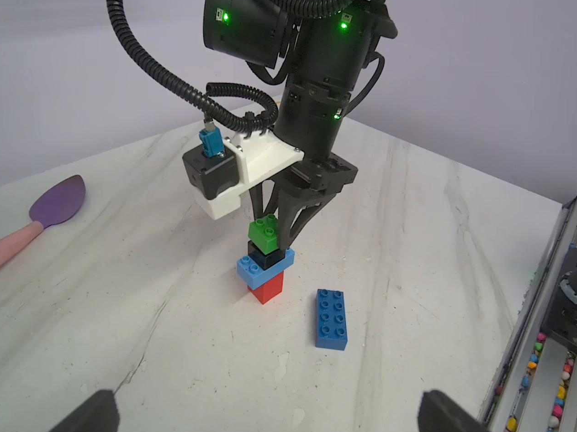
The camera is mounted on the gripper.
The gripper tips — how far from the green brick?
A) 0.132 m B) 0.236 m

B

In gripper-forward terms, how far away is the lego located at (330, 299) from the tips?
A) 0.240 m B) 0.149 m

A

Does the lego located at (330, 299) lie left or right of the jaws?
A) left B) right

B

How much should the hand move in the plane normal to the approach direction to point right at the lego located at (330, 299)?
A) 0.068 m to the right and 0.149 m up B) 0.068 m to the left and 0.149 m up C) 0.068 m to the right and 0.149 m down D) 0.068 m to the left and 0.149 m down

C

